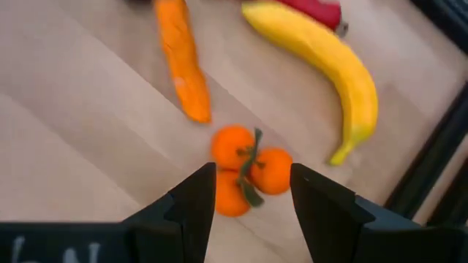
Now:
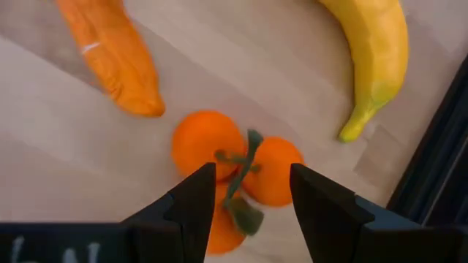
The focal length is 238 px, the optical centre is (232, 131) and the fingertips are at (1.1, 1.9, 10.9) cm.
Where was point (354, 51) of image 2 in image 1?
[342, 102]
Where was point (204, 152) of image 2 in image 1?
[230, 149]
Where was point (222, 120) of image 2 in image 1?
[246, 133]
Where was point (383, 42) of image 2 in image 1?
[359, 98]
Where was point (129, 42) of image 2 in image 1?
[199, 81]
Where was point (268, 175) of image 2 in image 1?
[269, 171]
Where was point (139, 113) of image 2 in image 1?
[198, 120]
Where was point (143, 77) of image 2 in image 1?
[203, 100]
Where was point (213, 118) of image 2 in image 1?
[240, 129]
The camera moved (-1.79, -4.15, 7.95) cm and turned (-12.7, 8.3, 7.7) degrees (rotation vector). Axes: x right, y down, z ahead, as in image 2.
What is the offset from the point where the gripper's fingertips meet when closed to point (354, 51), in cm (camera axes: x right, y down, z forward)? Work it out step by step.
Match in image 1: (342, 102)
Lens distortion: small
With the camera's turn undone = (342, 102) rotated by (12.7, -8.3, -7.7) degrees = (299, 37)
Disparity in x = 299 - 354 = -55 px
Pixels from centre = 299 - 232 = 67 px
Depth = (focal length × move right - pixels from centre × move ahead) / disparity = (238 × (-1.79) - 67 × 7.95) / (-55) = (-426.02 - 532.65) / (-55) = -958.67 / (-55) = 17.4 cm
Right of the camera = (x - centre x) × depth / focal length = (354 - 232) × 17.4 / 238 = 8.9 cm
Down from the camera = (y - centre y) × depth / focal length = (51 - 131) × 17.4 / 238 = -5.8 cm
From the fingertips = (right, down, depth) - fingertips = (8.9, -5.8, 17.4) - (1.1, 1.9, 10.9) = (7.8, -7.7, 6.5) cm
Between the fingers? no
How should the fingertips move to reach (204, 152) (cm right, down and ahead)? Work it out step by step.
Match in image 1: (230, 149)
Lens distortion: small
With the camera's turn undone = (230, 149) rotated by (12.7, -8.3, -7.7) degrees = (194, 98)
Disparity in y = 98 - 152 = -54 px
Pixels from centre = 98 - 131 = -33 px
Depth = (focal length × move down - pixels from centre × move ahead) / disparity = (238 × (-4.15) - (-33) × 7.95) / (-54) = (-987.7 - (-262.35)) / (-54) = -725.35 / (-54) = 13.4 cm
Right of the camera = (x - centre x) × depth / focal length = (204 - 232) × 13.4 / 238 = -1.6 cm
Down from the camera = (y - centre y) × depth / focal length = (152 - 131) × 13.4 / 238 = 1.2 cm
From the fingertips = (right, down, depth) - fingertips = (-1.6, 1.2, 13.4) - (1.1, 1.9, 10.9) = (-2.7, -0.7, 2.5) cm
Between the fingers? no
